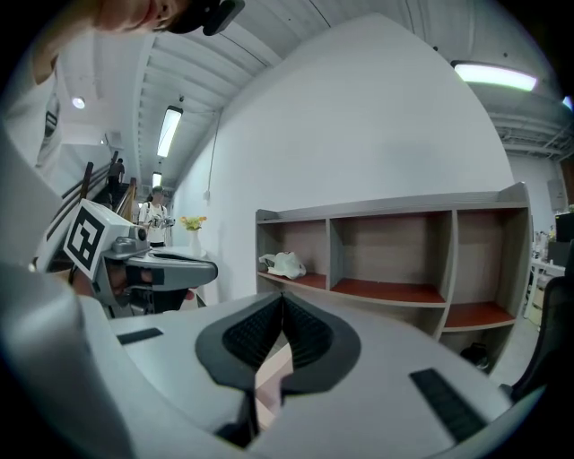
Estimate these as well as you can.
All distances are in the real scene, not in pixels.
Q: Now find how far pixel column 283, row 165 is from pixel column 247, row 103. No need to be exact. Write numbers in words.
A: Nine hundred fifty-six millimetres.
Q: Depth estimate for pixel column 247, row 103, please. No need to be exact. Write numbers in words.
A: Nine hundred eighty millimetres.
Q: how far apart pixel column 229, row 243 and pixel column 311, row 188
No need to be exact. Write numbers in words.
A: Seven hundred sixty-one millimetres.
